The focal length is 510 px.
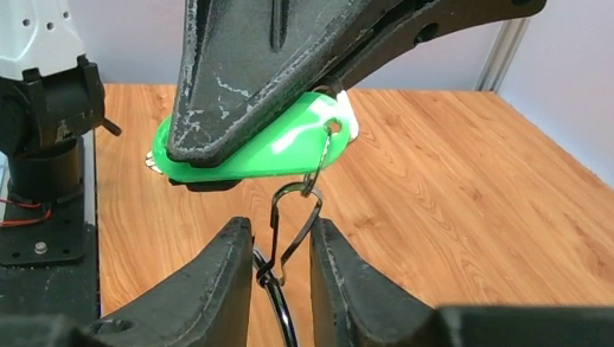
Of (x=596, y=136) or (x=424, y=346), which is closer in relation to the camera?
(x=424, y=346)

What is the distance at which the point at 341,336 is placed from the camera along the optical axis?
0.244 ft

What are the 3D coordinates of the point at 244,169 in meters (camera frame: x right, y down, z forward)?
(-0.015, -0.001, 0.118)

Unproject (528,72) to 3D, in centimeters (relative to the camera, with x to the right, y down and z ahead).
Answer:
(39.7, -18.2, 93.1)

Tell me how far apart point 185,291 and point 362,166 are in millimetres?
589

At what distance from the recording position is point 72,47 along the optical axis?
41.0 cm

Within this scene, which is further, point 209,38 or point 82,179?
point 82,179

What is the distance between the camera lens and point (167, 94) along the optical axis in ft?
2.36

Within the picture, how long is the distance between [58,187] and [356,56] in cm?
42.3

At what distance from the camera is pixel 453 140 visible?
30.74 inches

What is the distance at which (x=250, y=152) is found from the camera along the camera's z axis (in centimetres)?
11.8

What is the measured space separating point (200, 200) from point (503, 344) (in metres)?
0.53

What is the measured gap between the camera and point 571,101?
84.7 cm

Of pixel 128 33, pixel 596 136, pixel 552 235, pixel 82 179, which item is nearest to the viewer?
pixel 82 179

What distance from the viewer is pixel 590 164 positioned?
0.82 meters

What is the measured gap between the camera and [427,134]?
0.78 meters

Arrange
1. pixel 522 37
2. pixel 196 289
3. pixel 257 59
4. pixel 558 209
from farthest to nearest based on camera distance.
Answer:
pixel 522 37 → pixel 558 209 → pixel 257 59 → pixel 196 289

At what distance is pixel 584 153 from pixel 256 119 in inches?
33.15

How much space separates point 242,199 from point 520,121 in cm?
55.5

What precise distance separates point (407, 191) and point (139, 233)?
32.9 cm

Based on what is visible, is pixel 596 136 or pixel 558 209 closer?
pixel 558 209

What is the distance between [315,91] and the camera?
124 mm

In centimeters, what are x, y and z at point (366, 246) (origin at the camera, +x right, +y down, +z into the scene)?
(6.2, 7.8, 54.2)
